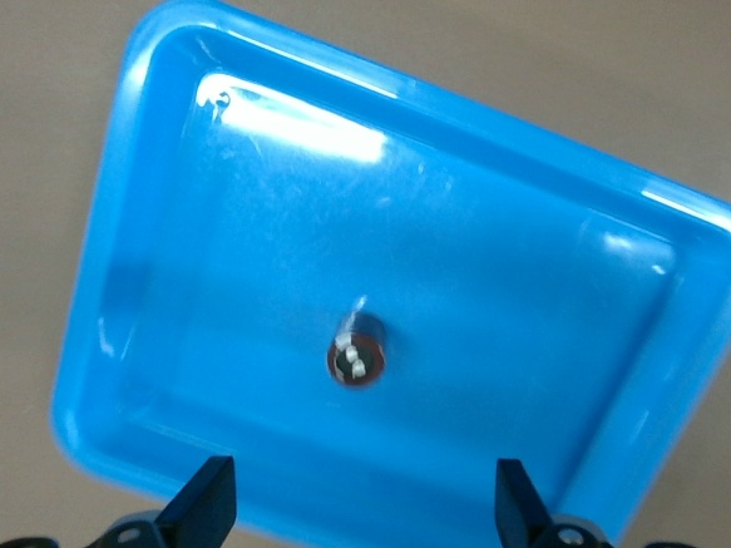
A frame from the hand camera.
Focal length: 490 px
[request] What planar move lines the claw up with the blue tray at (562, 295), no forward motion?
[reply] Just 10.6 cm right and 5.8 cm up.
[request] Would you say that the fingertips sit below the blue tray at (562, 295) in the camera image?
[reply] Yes.
